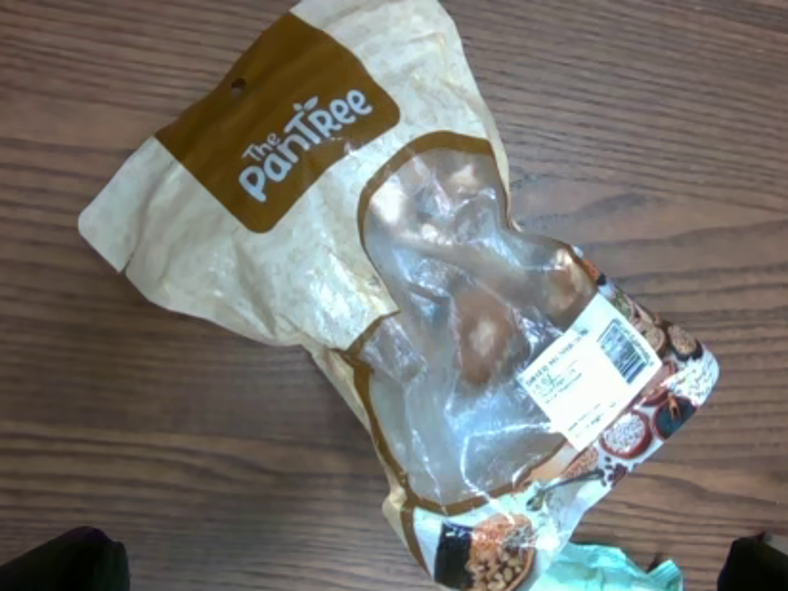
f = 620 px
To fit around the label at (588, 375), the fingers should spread 47 mm.
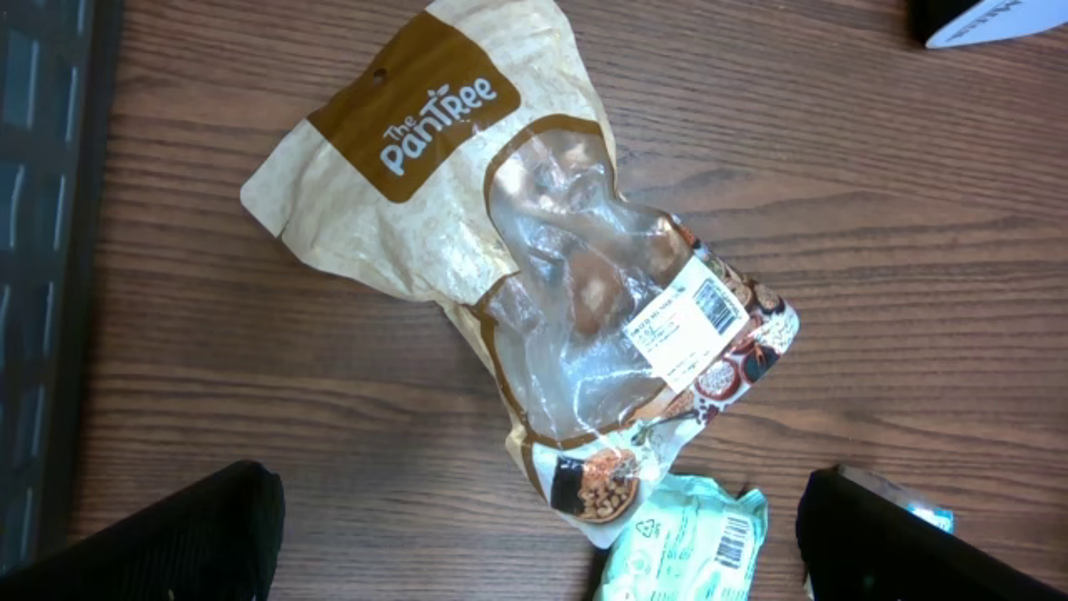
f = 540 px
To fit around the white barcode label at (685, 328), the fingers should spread 47 mm.
